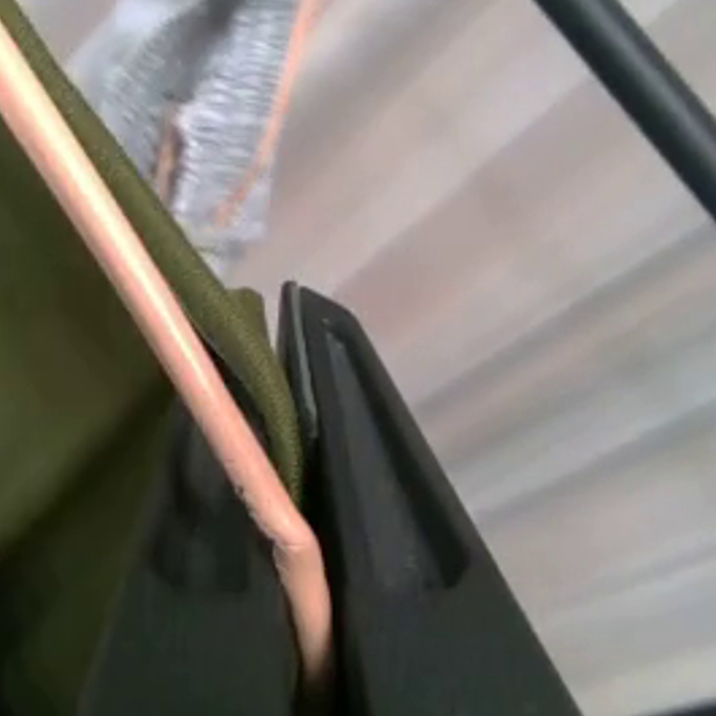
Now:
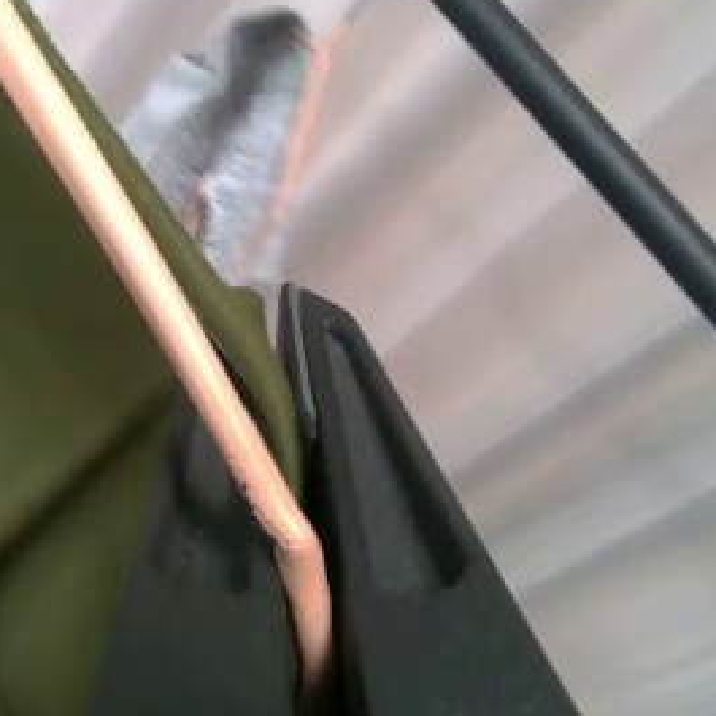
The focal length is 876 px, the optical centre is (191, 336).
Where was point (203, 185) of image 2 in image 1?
[179, 117]
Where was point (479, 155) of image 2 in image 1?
[470, 47]
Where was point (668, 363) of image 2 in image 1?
[666, 274]
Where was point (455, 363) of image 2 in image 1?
[442, 273]
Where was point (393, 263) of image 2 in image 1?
[377, 169]
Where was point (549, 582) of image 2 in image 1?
[537, 492]
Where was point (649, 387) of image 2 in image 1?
[646, 297]
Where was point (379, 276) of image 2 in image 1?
[357, 182]
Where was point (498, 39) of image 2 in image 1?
out of view
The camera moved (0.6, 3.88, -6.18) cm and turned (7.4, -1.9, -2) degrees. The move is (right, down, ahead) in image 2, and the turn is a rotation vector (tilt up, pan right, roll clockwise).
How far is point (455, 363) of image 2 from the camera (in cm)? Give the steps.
Same point in image 1: (442, 273)
Lens distortion: small
With the camera's turn undone = (442, 273) rotated by (-7.4, 1.9, 2) degrees = (474, 396)
Disparity in y = 396 - 363 = 33 px
Pixels from centre = 396 - 336 = 60 px
Depth = (focal length * move down - pixels from centre * move ahead) / disparity = (876 * 3.88 - 60 * (-6.18)) / 33 = (3398.88 - (-370.8)) / 33 = 3769.68 / 33 = 114.2 cm
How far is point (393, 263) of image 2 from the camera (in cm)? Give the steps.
Same point in image 1: (377, 169)
Lens distortion: small
With the camera's turn undone = (377, 169) rotated by (-7.4, 1.9, 2) degrees = (408, 290)
Disparity in y = 290 - 263 = 27 px
Pixels from centre = 290 - 336 = -46 px
Depth = (focal length * move down - pixels from centre * move ahead) / disparity = (876 * 3.88 - (-46) * (-6.18)) / 27 = (3398.88 - 284.28) / 27 = 3114.6 / 27 = 115.4 cm
